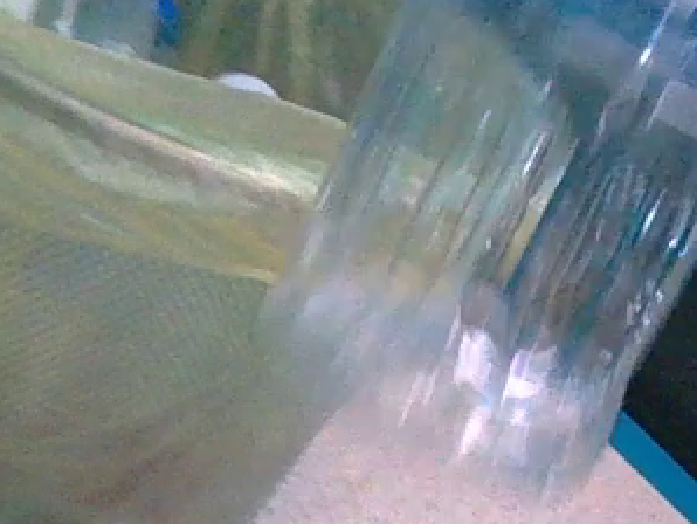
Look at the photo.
camera-to-bottle at (532, 267) distance - 12.4 centimetres.
lens-to-spot at (335, 122) distance - 25.6 centimetres.
viewer distance to the spot at (265, 284) - 28.3 centimetres.
the spot at (78, 78) depth - 23.3 centimetres.
